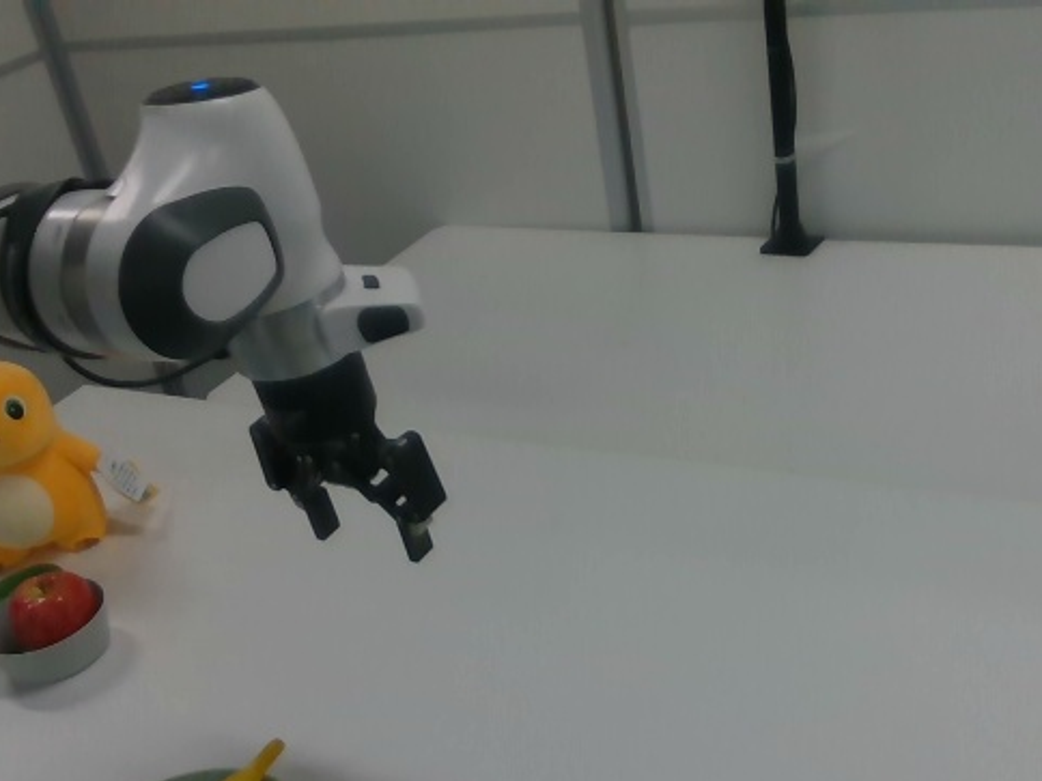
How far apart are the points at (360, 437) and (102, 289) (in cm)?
21.9
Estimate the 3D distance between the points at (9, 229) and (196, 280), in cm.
12.3
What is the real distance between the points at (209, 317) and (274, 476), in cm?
24.8
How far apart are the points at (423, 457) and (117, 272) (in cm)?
25.3
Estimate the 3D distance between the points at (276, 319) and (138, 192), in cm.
11.9
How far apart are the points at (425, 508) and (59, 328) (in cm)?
26.4
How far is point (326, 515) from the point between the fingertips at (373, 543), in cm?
4.6
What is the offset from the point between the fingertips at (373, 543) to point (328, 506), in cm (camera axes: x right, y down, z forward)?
-3.7, -2.7, 1.5
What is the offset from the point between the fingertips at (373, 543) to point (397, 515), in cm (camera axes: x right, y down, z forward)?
2.7, -2.1, -5.9
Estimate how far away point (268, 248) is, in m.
0.763
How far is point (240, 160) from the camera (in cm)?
75.7
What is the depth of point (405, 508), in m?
0.916
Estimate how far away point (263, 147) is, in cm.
76.8
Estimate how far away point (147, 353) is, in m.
0.738
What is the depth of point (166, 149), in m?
0.738
